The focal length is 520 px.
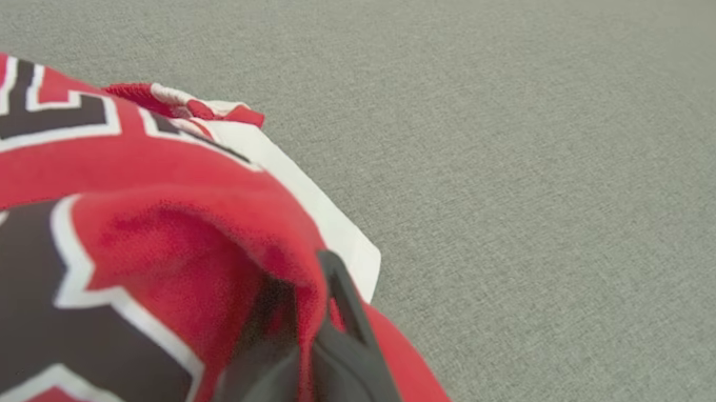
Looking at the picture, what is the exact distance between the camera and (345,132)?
306 mm

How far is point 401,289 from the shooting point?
24.0cm

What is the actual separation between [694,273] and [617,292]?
64mm

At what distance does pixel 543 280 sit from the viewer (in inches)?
11.38

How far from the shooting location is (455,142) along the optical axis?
0.333 m

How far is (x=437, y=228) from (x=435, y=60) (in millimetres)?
150

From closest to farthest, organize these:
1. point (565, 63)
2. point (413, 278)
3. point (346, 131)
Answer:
1. point (413, 278)
2. point (346, 131)
3. point (565, 63)

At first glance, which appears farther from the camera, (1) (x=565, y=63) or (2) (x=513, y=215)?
(1) (x=565, y=63)

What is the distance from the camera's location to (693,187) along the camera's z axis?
0.385 m

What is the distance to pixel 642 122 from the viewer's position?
41.4 cm

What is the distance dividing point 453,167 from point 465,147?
2.2cm

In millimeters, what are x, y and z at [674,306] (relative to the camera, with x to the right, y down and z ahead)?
(173, 59, 311)

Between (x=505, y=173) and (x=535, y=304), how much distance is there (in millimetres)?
86

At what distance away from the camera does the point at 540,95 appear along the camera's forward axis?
0.396 metres

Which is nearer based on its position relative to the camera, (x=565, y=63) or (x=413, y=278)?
(x=413, y=278)

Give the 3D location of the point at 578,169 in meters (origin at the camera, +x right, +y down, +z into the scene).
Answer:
(0.136, -0.018, 0.355)

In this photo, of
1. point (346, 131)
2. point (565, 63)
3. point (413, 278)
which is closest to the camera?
point (413, 278)

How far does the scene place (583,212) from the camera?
13.07 inches

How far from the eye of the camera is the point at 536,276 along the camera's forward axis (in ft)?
0.948

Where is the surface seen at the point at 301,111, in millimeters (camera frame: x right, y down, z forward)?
(-32, -50, 301)

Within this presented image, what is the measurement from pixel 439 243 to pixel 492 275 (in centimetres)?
3.1
